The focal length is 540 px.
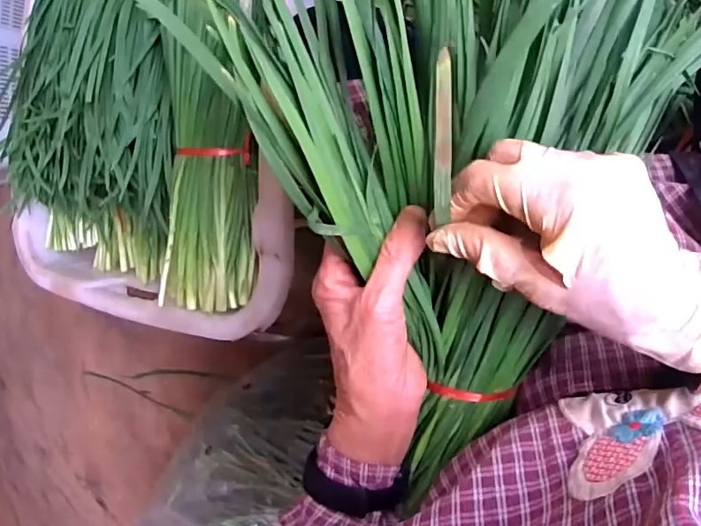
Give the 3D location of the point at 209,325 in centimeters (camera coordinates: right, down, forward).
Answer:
(-13.5, 6.2, 50.5)

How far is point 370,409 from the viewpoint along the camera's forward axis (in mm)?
295

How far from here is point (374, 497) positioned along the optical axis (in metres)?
0.315

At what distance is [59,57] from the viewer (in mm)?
556

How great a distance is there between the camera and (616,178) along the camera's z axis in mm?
218

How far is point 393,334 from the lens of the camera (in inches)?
11.63

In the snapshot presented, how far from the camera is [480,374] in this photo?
329 millimetres

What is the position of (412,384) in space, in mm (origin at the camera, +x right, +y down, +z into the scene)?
(34, 71, 310)

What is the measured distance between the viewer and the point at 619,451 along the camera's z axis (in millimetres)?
231

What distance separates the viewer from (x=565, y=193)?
0.689 feet

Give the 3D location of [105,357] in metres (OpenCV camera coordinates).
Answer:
(-0.558, 0.229, 1.129)

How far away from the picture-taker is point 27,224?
67.5 cm

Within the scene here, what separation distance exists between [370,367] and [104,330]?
39.72 inches
